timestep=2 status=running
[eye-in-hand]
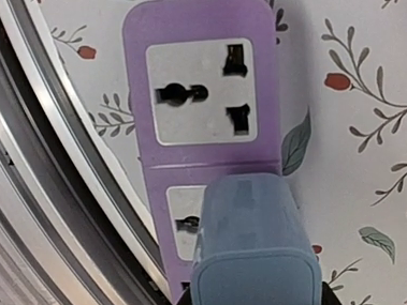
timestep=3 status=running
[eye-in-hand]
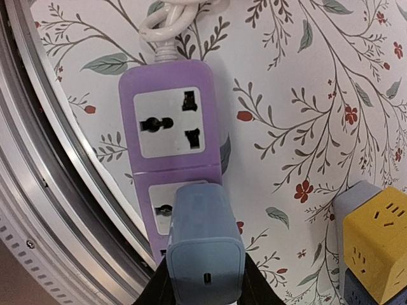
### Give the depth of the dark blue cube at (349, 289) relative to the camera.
15 cm

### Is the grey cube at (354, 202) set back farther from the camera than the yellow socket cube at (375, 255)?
yes

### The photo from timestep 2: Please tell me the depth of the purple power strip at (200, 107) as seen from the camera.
12 cm

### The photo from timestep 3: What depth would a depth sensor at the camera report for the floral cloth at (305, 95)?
14 cm

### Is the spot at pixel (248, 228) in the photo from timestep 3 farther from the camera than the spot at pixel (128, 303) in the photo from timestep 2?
no

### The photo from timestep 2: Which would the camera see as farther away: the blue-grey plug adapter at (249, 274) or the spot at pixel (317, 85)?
the spot at pixel (317, 85)

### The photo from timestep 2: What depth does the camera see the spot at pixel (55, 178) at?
18 cm

